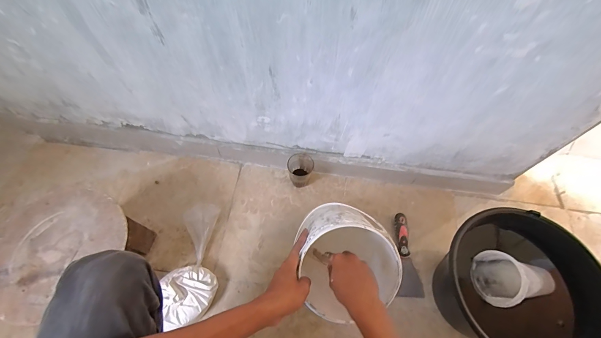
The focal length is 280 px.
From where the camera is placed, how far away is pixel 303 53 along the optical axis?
18.85 inches

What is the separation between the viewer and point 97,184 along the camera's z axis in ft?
2.446

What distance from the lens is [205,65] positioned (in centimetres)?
53.1

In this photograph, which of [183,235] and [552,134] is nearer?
[552,134]

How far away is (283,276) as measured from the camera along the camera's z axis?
44.8cm

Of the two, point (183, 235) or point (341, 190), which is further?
point (341, 190)

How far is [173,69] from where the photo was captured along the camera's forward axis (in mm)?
547

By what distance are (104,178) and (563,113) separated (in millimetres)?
1034

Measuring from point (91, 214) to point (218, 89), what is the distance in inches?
13.63

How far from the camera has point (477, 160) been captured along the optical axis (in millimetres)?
675

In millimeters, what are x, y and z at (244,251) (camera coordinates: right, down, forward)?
(-136, 201, 693)

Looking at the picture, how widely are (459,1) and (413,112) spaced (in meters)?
0.221

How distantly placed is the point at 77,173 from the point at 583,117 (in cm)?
113.4

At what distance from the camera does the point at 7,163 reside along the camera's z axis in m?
0.770

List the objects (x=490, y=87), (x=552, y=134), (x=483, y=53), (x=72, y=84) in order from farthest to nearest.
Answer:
(x=72, y=84) > (x=552, y=134) > (x=490, y=87) > (x=483, y=53)

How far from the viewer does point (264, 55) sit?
0.491m

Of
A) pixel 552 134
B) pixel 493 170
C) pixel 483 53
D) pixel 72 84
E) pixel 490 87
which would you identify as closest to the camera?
pixel 483 53

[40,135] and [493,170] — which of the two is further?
[40,135]

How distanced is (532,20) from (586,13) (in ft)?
0.201

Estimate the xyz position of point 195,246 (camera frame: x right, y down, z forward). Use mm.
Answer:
(-246, 182, 667)

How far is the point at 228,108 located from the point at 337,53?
27.4 cm

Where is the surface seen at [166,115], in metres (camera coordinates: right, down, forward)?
(-0.317, -0.127, 0.674)

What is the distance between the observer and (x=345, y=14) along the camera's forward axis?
407 mm
